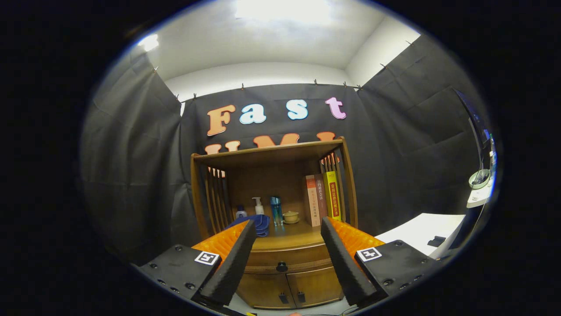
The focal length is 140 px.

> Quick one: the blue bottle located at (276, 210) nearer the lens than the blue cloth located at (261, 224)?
No
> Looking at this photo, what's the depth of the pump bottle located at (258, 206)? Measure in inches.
31.6 inches
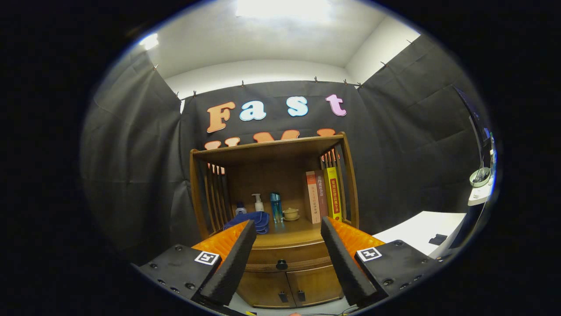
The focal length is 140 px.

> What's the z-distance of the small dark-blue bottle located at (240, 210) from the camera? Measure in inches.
30.5 inches
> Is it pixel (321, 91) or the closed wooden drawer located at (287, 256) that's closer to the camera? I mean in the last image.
The closed wooden drawer located at (287, 256)
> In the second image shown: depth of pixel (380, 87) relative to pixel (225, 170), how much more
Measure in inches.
15.5 inches
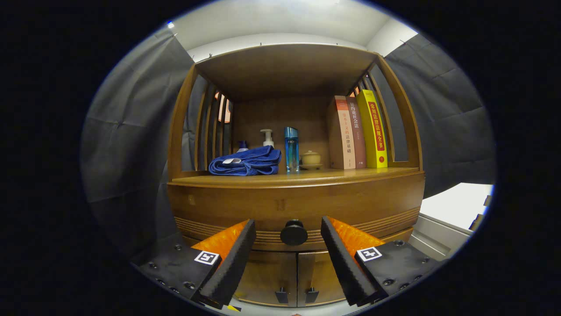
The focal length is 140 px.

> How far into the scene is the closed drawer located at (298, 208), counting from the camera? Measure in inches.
10.2 inches
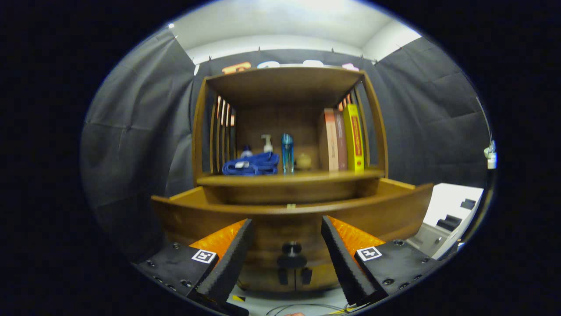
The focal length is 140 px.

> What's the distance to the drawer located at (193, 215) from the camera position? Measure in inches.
7.2 inches
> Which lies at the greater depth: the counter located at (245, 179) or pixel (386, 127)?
Pixel (386, 127)
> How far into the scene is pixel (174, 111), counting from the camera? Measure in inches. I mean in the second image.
43.2 inches
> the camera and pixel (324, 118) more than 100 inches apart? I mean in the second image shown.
No
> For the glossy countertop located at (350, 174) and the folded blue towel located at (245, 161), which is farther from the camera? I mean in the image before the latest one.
The folded blue towel
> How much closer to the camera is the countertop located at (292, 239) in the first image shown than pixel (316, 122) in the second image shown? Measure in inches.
31.3 inches
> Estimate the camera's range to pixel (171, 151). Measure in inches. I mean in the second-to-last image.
10.6 inches
